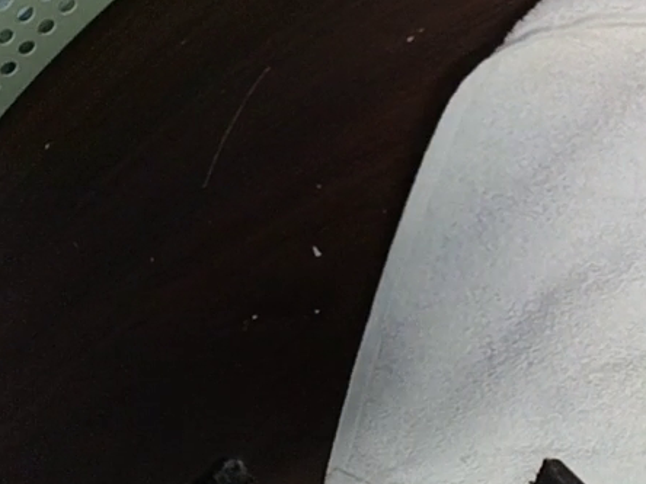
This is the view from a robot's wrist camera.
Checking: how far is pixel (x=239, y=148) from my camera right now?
18.9 cm
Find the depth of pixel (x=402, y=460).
16.3 cm
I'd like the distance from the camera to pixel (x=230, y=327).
18.4 cm
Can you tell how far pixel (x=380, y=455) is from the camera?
16.5 cm
